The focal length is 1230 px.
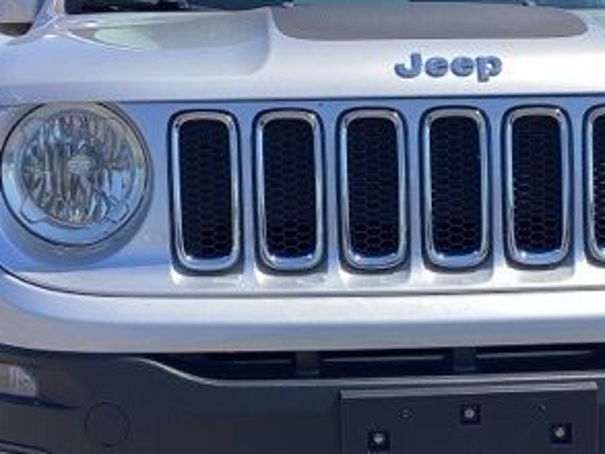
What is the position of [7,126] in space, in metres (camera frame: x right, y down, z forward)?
(-0.52, -0.18, 2.22)

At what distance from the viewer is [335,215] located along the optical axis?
7.04ft

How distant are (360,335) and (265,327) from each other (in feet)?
0.52

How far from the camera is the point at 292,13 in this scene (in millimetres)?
2719

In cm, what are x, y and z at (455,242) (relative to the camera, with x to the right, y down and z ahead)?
(27, 3, 217)

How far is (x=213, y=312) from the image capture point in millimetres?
2069

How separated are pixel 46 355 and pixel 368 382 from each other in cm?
54

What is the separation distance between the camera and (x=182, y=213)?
216cm

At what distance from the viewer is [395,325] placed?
6.75ft

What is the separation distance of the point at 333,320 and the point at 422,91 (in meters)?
0.43

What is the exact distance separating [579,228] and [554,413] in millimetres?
335

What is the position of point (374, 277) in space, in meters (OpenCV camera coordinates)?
(0.13, 0.09, 2.14)

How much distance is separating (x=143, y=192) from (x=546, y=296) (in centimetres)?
72

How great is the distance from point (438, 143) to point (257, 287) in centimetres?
41

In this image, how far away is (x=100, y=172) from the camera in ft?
7.26

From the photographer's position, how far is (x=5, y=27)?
344cm

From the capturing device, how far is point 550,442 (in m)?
2.05

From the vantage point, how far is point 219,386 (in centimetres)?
204
